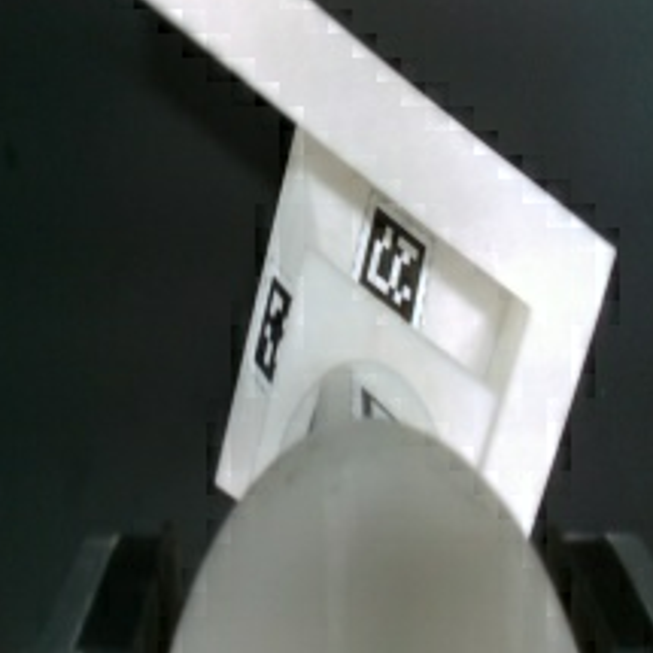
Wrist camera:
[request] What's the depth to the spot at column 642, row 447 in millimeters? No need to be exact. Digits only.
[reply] 188
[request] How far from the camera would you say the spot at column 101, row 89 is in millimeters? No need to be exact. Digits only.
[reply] 186
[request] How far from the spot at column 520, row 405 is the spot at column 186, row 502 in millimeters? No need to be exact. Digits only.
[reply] 134
